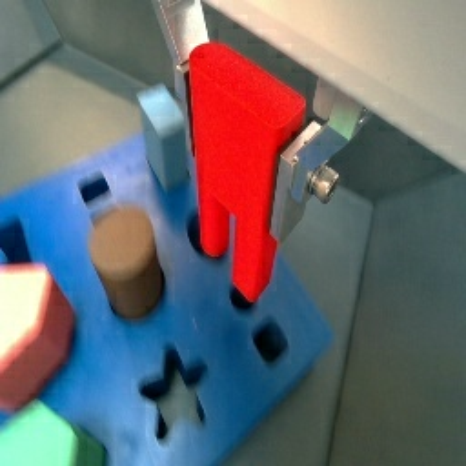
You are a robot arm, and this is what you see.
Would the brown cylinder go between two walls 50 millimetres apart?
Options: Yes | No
Yes
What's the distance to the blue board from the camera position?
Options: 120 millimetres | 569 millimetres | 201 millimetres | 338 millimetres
201 millimetres
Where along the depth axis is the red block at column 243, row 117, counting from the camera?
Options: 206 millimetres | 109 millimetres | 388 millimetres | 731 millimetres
109 millimetres
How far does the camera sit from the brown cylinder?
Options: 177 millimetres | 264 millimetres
177 millimetres
